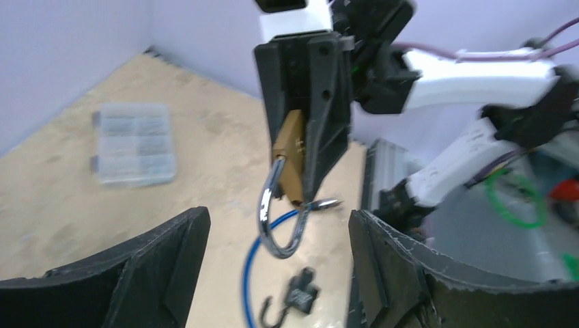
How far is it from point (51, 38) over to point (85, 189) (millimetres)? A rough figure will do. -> About 290 millimeters.
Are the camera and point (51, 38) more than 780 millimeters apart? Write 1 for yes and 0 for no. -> 0
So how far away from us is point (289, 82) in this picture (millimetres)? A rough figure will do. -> About 247 millimeters.
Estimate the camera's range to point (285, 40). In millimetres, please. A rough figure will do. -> About 236 millimeters.
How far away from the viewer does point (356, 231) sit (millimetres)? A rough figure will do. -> About 132 millimeters.
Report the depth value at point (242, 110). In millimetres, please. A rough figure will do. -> About 810 millimeters.
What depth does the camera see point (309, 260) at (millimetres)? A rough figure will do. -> About 604 millimeters.
